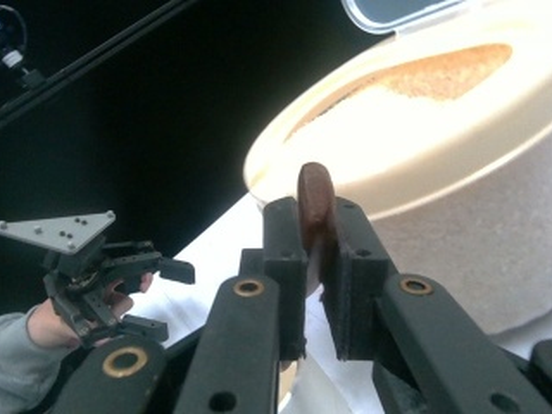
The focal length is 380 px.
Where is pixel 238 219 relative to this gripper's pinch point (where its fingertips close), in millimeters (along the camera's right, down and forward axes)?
(-65, 13, 457)

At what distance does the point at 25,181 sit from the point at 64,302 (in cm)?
84.3

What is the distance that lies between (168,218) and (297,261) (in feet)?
3.926

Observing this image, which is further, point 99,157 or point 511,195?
point 99,157

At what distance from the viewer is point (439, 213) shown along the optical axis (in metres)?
0.164

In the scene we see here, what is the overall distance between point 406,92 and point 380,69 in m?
0.026

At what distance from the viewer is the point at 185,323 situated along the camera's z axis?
1.414ft

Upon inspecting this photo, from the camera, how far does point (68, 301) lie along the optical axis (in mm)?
344

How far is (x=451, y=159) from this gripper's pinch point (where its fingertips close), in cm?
7.1

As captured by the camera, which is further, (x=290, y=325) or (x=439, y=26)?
(x=439, y=26)

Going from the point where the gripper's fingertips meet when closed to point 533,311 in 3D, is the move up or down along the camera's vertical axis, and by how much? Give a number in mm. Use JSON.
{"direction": "down", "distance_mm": 49}

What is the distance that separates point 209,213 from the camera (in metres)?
1.279

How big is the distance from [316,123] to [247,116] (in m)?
1.056

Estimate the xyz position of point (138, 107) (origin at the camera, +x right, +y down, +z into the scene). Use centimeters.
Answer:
(-41.2, -29.8, 112.2)

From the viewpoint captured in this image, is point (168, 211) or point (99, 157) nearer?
point (99, 157)

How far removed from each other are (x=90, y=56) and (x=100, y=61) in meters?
0.028

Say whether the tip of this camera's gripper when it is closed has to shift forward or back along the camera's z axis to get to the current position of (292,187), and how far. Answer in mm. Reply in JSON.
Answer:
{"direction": "forward", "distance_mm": 75}

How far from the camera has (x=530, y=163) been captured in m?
0.158

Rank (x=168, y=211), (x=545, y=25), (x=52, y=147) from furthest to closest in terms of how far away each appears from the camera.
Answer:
1. (x=168, y=211)
2. (x=52, y=147)
3. (x=545, y=25)

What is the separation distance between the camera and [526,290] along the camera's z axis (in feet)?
0.614

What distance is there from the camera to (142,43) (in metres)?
1.094

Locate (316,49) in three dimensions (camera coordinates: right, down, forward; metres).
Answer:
(0.149, -0.581, 1.376)

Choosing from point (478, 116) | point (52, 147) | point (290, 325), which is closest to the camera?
point (290, 325)

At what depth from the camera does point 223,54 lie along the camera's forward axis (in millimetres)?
1217

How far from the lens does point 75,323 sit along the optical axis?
12.84 inches

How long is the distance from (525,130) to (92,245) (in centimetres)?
35.3

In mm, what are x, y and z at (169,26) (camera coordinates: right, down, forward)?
(-320, -544, 1123)
